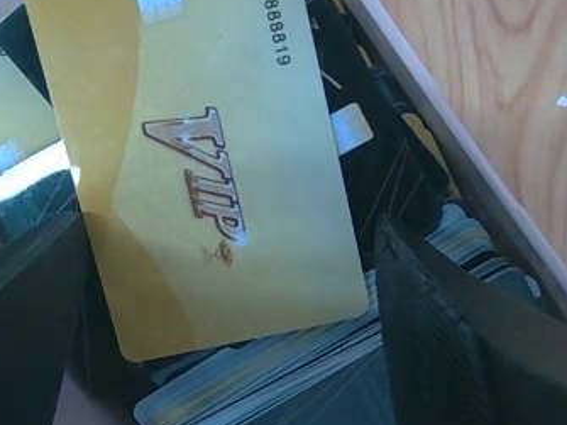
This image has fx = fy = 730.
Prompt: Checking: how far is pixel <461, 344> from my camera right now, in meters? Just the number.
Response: 0.086

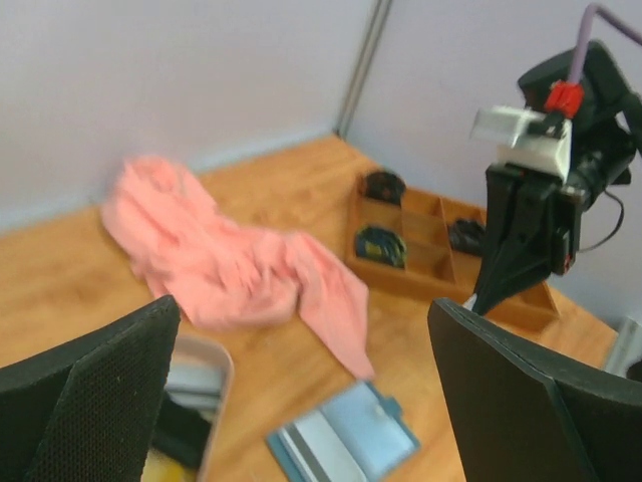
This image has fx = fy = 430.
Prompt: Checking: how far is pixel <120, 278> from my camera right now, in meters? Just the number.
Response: 0.575

